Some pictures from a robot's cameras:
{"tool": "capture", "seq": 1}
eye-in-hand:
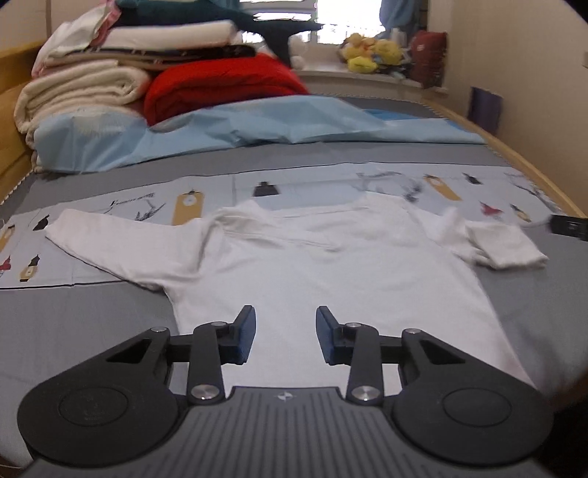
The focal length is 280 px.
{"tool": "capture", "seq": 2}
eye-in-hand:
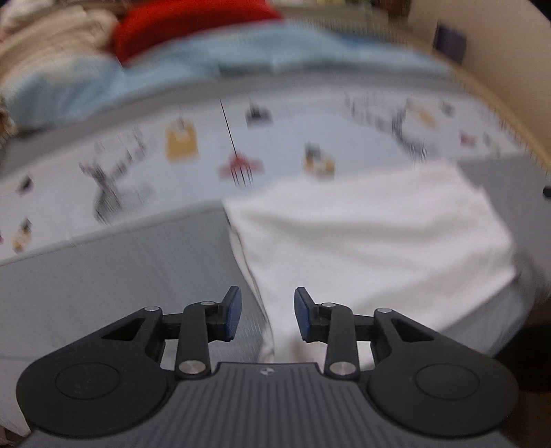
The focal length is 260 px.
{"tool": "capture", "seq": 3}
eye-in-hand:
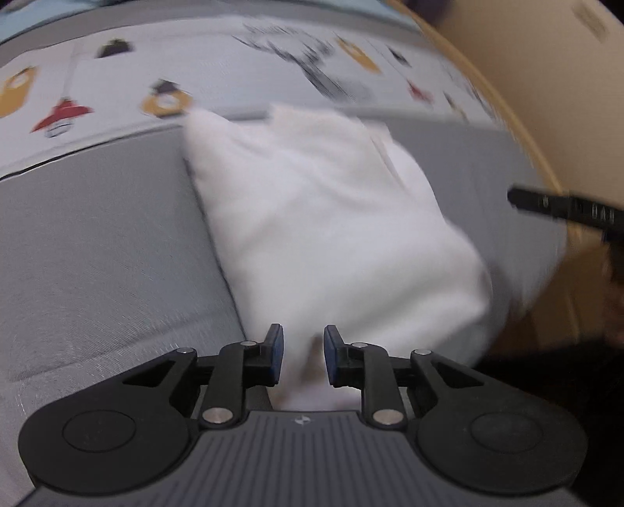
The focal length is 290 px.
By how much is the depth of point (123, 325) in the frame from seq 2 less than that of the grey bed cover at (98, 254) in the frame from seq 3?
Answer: 0.100 m.
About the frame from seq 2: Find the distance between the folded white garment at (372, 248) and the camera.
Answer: Around 0.331 m.
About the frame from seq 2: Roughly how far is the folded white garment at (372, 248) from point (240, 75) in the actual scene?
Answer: Around 0.614 m.
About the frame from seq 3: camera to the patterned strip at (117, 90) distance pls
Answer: Around 0.242 m.
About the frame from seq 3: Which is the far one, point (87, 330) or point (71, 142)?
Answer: Point (71, 142).
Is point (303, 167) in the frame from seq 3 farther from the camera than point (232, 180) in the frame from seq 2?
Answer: Nope.
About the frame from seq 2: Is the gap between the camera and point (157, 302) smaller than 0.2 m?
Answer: Nope.
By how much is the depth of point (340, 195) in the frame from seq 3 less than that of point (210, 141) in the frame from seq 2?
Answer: 0.268 m.
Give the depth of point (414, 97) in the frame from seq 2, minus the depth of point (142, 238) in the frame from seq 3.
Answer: 0.425 m.
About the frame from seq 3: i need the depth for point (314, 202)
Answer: Around 0.191 m.
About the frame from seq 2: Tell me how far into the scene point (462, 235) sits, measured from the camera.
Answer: Around 0.339 m.
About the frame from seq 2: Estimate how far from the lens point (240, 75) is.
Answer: Around 0.646 m.
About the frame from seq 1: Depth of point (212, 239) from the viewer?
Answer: Around 0.463 m.
